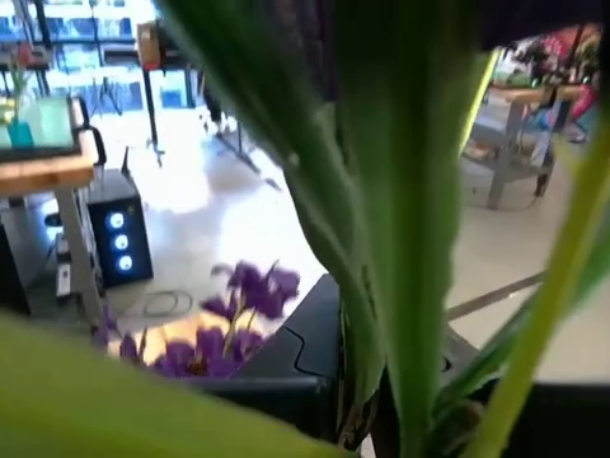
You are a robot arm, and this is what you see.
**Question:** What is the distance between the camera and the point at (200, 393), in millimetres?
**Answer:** 35 mm.

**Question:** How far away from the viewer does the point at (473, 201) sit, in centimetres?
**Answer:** 311.2 cm.

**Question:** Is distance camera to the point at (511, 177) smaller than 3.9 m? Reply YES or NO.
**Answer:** YES.

